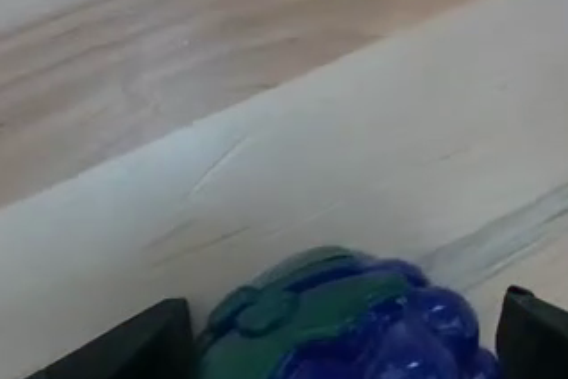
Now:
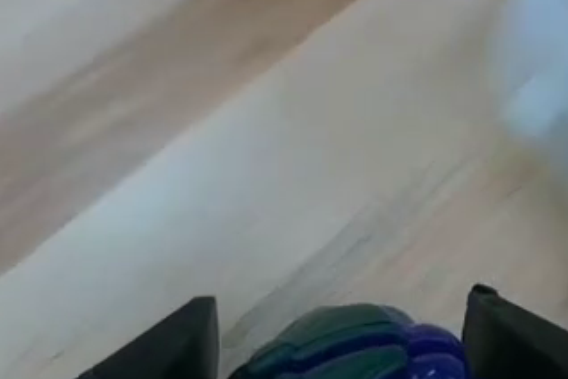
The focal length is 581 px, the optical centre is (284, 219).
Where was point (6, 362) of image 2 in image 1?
[154, 233]
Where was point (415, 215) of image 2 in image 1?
out of view
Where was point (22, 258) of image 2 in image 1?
[199, 119]
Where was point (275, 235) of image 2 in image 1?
[483, 171]
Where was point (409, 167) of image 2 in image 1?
out of view
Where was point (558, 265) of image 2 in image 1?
out of view
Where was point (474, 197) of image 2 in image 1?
out of view
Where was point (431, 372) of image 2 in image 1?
on the gripper
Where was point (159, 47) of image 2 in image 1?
out of view
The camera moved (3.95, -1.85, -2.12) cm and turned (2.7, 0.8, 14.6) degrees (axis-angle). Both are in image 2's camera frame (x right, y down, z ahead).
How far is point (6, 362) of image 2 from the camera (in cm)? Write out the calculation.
Match in image 1: (154, 233)
Lens distortion: small
Corrected for the turn = (154, 233) rotated by (-2.7, -0.8, -14.6) degrees = (156, 294)
Shift in x = 156 - 6 = 150 px
Pixels from centre = 156 - 284 = -128 px
Depth = (focal length * move right - pixels from centre * move ahead) / shift = (581 * 3.95 - (-128) * (-2.12)) / 150 = (2294.95 - 271.36) / 150 = 2023.59 / 150 = 13.5 cm
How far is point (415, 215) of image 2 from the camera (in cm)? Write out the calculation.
Match in image 1: out of view, so can't triangulate
Depth by eye ~ 15.2 cm
